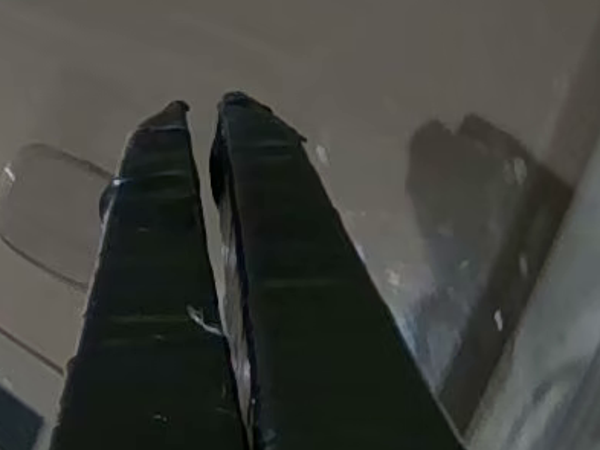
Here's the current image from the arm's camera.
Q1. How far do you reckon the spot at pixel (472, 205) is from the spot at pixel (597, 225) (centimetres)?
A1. around 2.8 cm

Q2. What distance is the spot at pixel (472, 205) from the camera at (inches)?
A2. around 8.8 in

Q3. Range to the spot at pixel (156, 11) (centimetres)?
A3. around 28.3 cm

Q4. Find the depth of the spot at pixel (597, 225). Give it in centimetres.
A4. around 22.9 cm

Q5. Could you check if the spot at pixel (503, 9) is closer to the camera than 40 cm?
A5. yep

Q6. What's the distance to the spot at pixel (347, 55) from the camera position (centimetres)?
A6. around 24.7 cm

